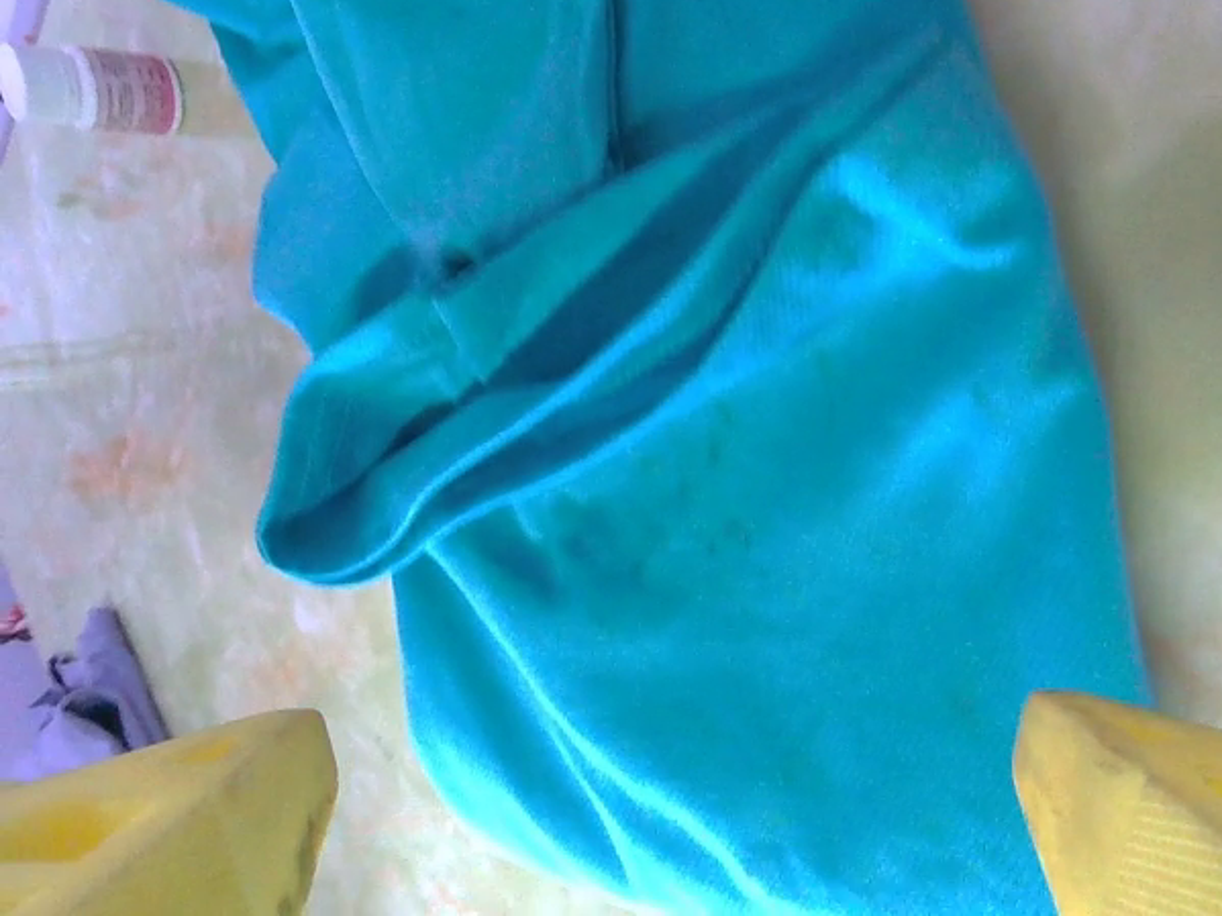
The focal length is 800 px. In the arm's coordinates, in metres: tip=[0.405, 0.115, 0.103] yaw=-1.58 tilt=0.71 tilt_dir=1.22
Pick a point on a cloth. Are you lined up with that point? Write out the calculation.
Cloth: pixel (674, 794)
Going straight down, the gripper lands at: (915, 551)
Gap right in the image ≈ -0.047 m
Gap up in the image ≈ -0.064 m
Image right, in the arm's axes = (cos(yaw), sin(yaw)) = (cos(-1.58), sin(-1.58)) = (-0.009, -1.000)
Image up, in the arm's axes = (-sin(yaw), cos(yaw)) = (1.000, -0.009)
Move = gap right × image right + gap up × image up = -0.047 × (-0.009, -1.000) + (-0.064) × (1.000, -0.009) = (-0.064, 0.048) m
Goal = tip + move = (0.405, 0.115) + (-0.064, 0.048) = (0.341, 0.163) m
Distance to move = √((-0.064)² + 0.048²) = 0.080 m
Lined up (within 0.02 m)? 0.080 ≥ 0.02, so no
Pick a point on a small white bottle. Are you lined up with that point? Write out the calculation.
Small white bottle: pixel (94, 84)
Going straight down, the gripper lands at: (915, 551)
Gap right in the image ≈ -0.296 m
Gap up in the image ≈ 0.121 m
Image right, in the arm's axes = (cos(yaw), sin(yaw)) = (cos(-1.58), sin(-1.58)) = (-0.009, -1.000)
Image up, in the arm's axes = (-sin(yaw), cos(yaw)) = (1.000, -0.009)
Move = gap right × image right + gap up × image up = -0.296 × (-0.009, -1.000) + 0.121 × (1.000, -0.009) = (0.124, 0.295) m
Goal = tip + move = (0.405, 0.115) + (0.124, 0.295) = (0.529, 0.410) m
Distance to move = √(0.124² + 0.295²) = 0.320 m
Lined up (within 0.02 m)? 0.320 ≥ 0.02, so no
